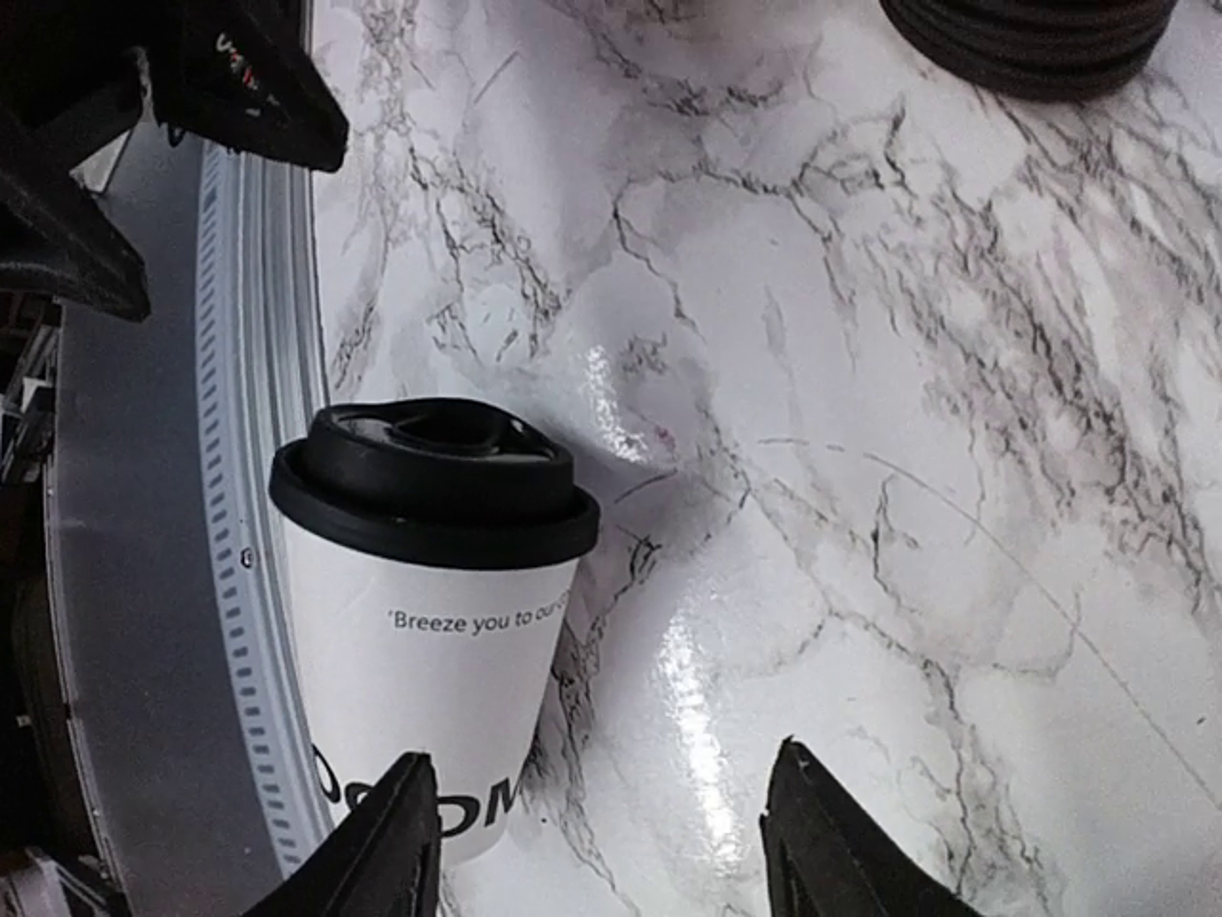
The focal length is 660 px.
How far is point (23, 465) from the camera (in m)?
0.622
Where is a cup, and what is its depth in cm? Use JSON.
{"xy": [440, 524], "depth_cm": 13.7}
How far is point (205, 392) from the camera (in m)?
0.346
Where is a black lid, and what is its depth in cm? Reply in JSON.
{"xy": [434, 482], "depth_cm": 13.8}
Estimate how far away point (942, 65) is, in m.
0.143
